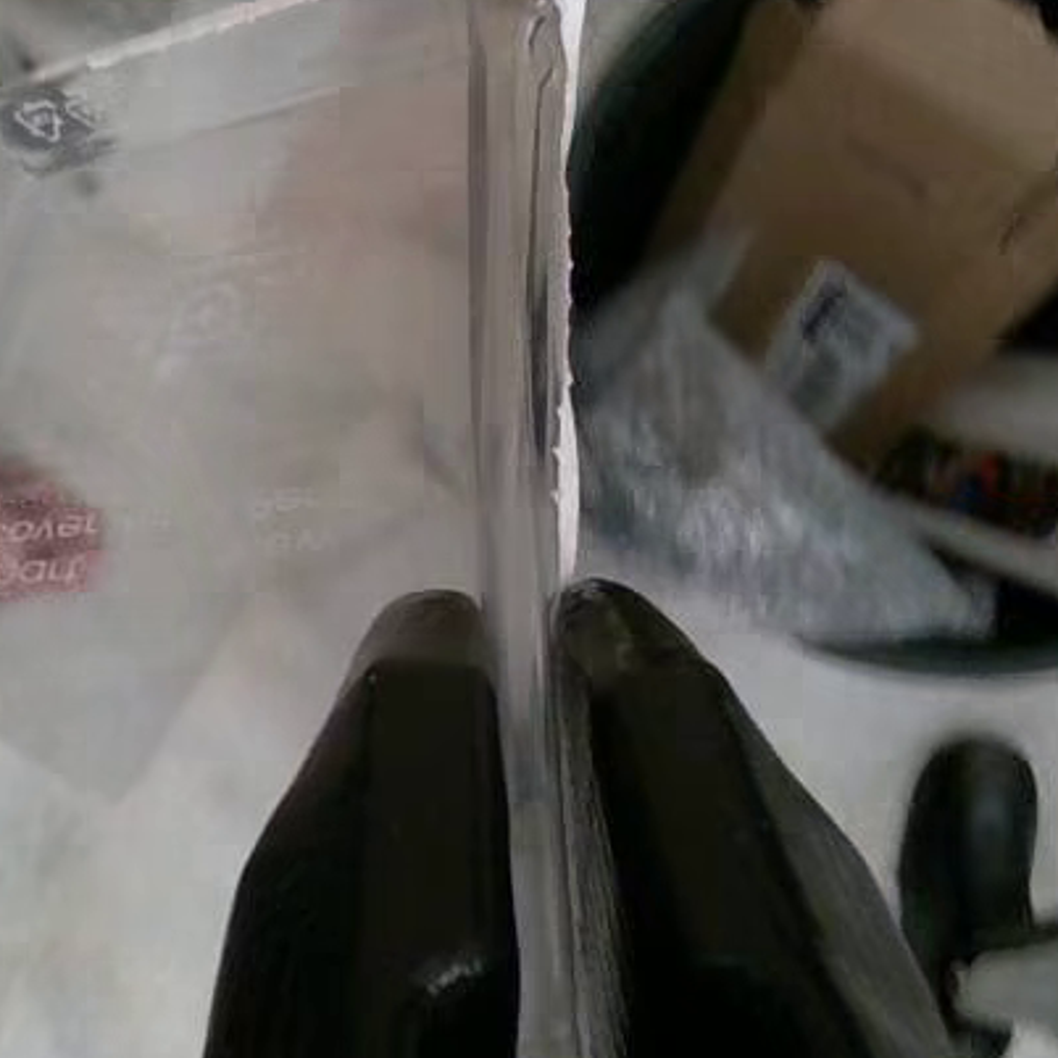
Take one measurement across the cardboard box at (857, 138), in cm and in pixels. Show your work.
Physical size ≈ 15.6 cm
Endpoints: (749, 25), (1025, 314)
Size in the image = sqrt((1025 - 749)^2 + (314 - 25)^2) = 400 px
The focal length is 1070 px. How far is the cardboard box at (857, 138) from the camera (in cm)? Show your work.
Distance = focal length * physical size / size in the image = 1070 * 15.6 / 400 = 41.7 cm
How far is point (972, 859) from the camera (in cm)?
57.8
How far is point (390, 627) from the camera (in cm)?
7.7
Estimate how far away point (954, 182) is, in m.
0.403
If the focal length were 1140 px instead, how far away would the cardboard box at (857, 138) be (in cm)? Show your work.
Distance = focal length * physical size / size in the image = 1140 * 15.6 / 400 = 44.5 cm
